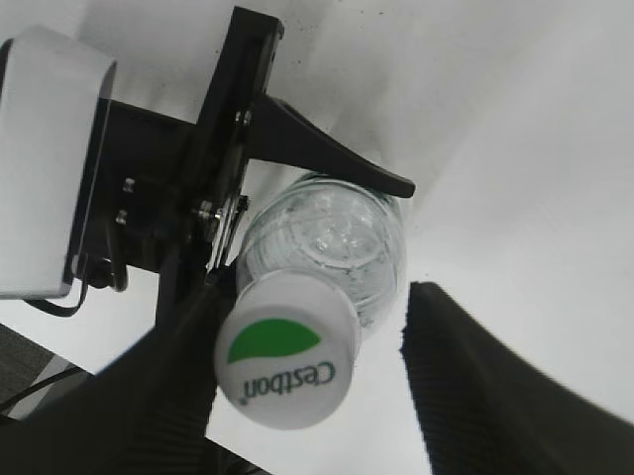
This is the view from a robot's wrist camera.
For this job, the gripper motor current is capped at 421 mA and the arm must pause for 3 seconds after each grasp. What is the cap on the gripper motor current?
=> 421 mA
Are the camera and the cap at pixel (288,348) separated by more than 18 centimetres?
=> no
Give me the depth of pixel (440,334). No need to be exact. Tell me briefly.
=> Estimated at 9 centimetres.
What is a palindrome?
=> A palindrome is a word or phrase that reads the same forwards and backwards, such as "level".
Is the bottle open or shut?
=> Shut
how far the cap at pixel (288,348) from pixel (378,456)
No need to be exact. Tell me briefly.
=> Approximately 26 centimetres.
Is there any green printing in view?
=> Yes, there is a green shape printed above the lettering.
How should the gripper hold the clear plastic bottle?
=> Grip it gently but firmly around the body so the thin plastic doesn't get crushed.
